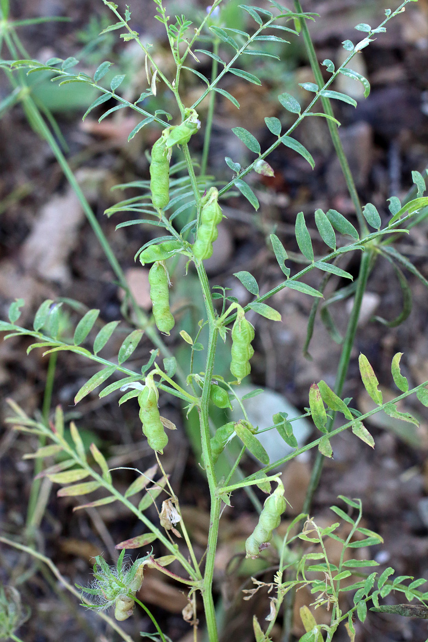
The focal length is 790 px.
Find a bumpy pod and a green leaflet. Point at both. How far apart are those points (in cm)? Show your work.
Bumpy pod: pixel (267, 522), depth ~ 21.3 cm
Green leaflet: pixel (317, 407), depth ~ 22.8 cm
Gap across the image ~ 3.3 cm
Depth gap = 22.8 - 21.3 = 1.5 cm
Total distance = sqrt(gap across the image**2 + depth gap**2) = sqrt(3.3**2 + 1.5**2) = 3.6 cm
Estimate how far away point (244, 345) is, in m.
0.21
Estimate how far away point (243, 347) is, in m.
0.21
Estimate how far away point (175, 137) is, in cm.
19.9
